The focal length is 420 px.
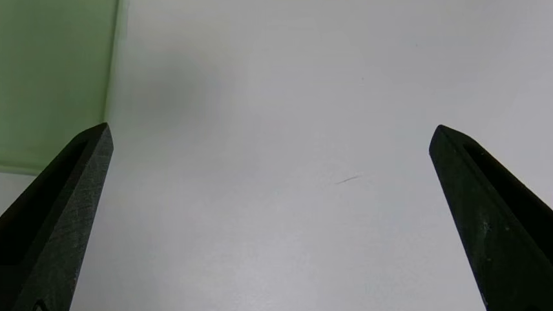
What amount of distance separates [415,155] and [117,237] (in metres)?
0.25

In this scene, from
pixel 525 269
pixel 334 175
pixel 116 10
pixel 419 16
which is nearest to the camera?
pixel 525 269

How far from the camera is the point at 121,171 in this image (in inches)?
12.14

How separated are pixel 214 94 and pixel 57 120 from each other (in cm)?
12.0

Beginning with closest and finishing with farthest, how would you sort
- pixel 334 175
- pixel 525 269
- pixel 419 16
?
pixel 525 269 < pixel 334 175 < pixel 419 16

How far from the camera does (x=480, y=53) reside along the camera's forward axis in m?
0.39

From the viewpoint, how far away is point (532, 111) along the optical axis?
0.40m

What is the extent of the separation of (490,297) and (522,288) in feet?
0.04

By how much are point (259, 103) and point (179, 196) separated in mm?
97

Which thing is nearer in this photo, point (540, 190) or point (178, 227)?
point (178, 227)

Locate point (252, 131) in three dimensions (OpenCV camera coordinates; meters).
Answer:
(-0.020, -0.019, 0.336)

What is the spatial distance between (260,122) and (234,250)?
0.10 metres

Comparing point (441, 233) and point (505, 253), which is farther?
point (441, 233)

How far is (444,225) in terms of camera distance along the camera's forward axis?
0.37m

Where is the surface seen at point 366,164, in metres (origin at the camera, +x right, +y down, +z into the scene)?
(0.074, 0.007, 0.358)

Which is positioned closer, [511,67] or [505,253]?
[505,253]

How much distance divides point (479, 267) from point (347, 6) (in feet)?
1.01

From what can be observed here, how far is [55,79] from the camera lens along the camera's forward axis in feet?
0.98

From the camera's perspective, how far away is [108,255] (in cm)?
30.3

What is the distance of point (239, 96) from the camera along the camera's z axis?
1.097 feet

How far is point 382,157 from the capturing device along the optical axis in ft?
1.19

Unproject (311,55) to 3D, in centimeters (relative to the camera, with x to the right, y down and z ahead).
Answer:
(2.7, -8.2, 35.1)

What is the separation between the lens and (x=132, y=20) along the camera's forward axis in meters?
0.32
